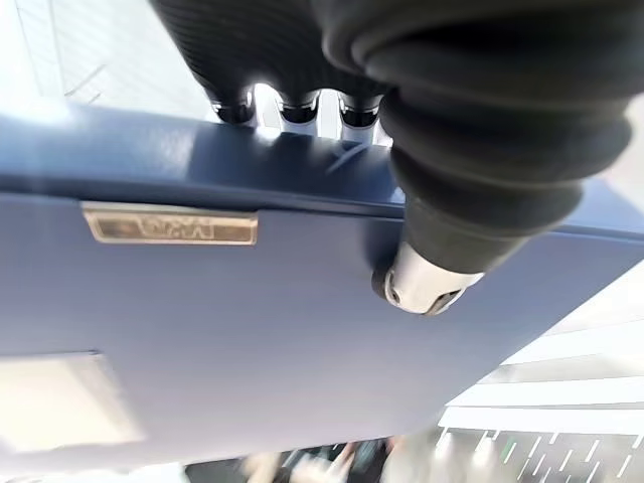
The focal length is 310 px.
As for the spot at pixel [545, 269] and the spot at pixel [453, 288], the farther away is the spot at pixel [545, 269].
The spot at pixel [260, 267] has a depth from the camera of 10.5 cm.
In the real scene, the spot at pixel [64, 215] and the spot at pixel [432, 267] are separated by 9.3 cm, point to point.
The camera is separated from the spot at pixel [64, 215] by 7.8 cm.
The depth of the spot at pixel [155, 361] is 13.6 cm.
